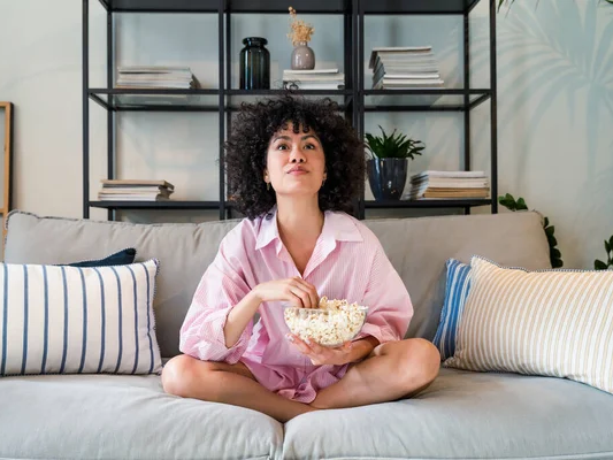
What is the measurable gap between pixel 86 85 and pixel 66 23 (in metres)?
0.50

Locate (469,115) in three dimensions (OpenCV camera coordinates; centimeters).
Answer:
(73, -51, 282)

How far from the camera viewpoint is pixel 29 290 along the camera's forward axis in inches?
65.3

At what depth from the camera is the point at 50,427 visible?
1239 mm

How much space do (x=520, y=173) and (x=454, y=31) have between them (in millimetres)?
694

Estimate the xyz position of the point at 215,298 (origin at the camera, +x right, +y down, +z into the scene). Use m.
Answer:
(-0.23, 0.17, 1.57)

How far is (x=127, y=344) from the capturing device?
1.72 meters

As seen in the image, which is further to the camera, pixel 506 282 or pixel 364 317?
pixel 506 282

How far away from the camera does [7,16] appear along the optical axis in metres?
2.72

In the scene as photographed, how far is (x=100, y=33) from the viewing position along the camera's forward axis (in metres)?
2.76

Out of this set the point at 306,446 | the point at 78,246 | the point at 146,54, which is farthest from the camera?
the point at 146,54

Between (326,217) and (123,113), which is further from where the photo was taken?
(123,113)

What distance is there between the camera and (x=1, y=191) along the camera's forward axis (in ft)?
8.87

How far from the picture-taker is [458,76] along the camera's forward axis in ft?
9.25

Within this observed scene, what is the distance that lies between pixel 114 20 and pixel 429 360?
213 cm

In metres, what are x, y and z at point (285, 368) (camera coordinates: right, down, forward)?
(-0.05, 0.37, 1.67)

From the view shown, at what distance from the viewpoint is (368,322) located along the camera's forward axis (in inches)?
64.5

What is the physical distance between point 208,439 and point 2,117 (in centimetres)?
205

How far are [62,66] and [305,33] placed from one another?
107 centimetres

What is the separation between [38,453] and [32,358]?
45 cm

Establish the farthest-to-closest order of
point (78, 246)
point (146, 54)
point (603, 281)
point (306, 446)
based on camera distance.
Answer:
point (146, 54) → point (78, 246) → point (603, 281) → point (306, 446)

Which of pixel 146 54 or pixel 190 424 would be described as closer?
pixel 190 424

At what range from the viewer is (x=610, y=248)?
101 inches
